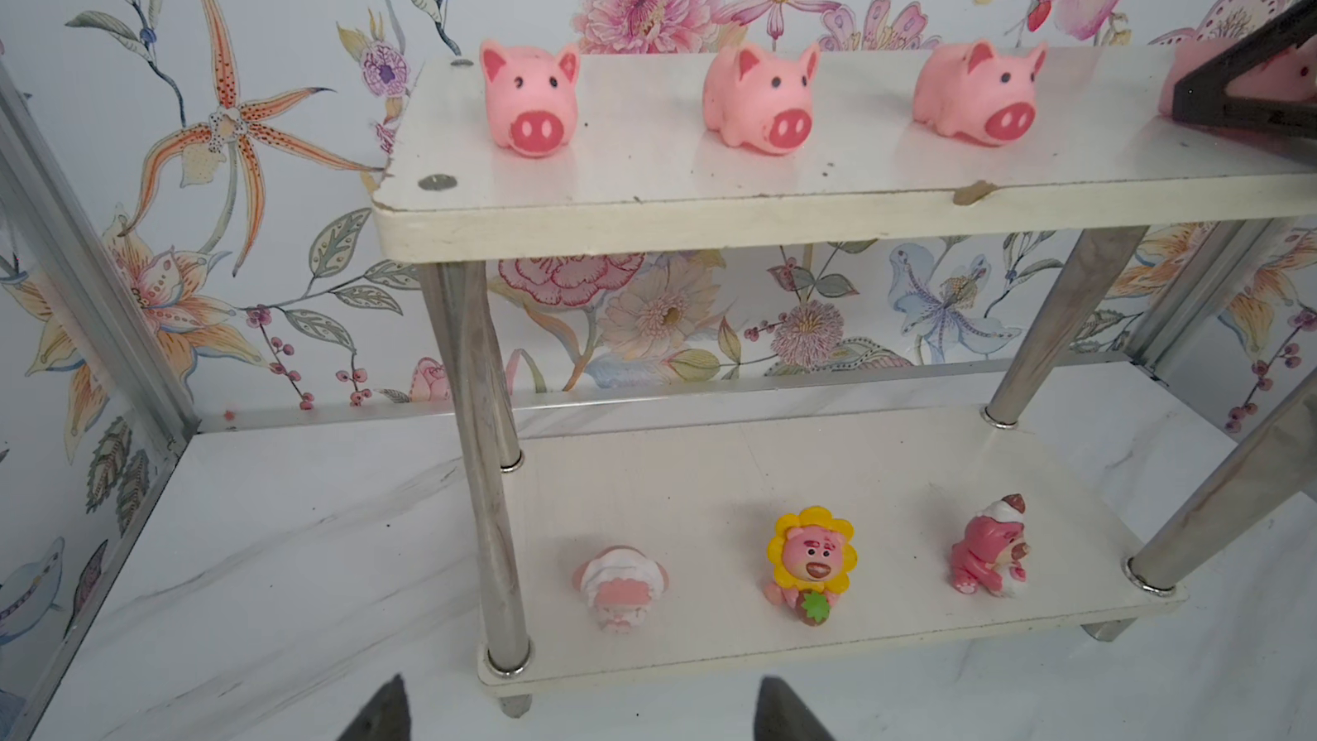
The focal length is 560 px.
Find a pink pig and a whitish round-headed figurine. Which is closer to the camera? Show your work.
Pink pig: at (975, 86), depth ≈ 19.4 cm
Whitish round-headed figurine: at (622, 583), depth ≈ 33.5 cm
Depths: 19.4 < 33.5
Closer: pink pig
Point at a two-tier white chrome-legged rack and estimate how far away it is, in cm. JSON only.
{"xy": [688, 493], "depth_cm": 45.1}
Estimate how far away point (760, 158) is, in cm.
19.0
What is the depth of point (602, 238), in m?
0.169
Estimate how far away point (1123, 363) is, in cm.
69.1
